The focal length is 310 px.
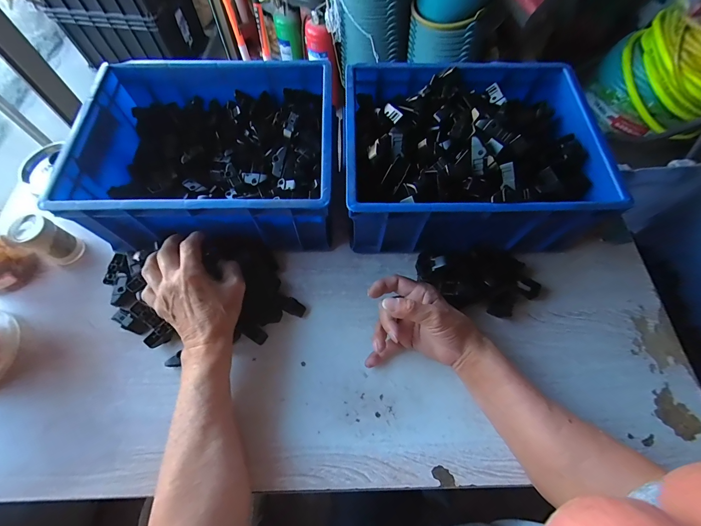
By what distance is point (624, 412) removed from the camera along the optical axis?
1.290ft

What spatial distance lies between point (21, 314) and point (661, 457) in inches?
32.73

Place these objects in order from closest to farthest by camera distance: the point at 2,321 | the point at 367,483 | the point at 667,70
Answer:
1. the point at 367,483
2. the point at 2,321
3. the point at 667,70

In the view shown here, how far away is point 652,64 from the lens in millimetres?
1101

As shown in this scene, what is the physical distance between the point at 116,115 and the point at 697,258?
1.231m

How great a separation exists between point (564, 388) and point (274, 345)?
0.383 meters

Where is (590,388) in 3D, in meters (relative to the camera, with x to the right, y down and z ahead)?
(0.311, 0.163, 0.407)

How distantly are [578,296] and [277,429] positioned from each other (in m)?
0.455

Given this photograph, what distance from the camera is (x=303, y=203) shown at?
1.203 feet

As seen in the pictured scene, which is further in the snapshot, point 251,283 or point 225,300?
point 251,283

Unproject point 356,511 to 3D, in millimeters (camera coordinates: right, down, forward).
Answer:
(10, 412, 520)

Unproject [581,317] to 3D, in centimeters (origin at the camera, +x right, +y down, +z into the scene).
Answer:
(32.6, 7.7, 44.4)

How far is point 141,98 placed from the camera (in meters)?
0.508

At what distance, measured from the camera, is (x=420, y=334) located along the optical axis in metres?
0.401

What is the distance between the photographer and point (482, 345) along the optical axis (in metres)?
0.370

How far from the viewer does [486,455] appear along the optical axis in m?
0.372

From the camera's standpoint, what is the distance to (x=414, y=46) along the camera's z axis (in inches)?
48.17

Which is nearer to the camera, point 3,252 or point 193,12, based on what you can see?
point 3,252

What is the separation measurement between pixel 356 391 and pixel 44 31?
109.36 inches

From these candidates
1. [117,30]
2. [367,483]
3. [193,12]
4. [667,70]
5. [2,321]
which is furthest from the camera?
[193,12]

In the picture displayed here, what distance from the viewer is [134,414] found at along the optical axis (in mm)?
387

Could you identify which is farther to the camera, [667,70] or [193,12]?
[193,12]

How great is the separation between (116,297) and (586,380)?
2.094 feet
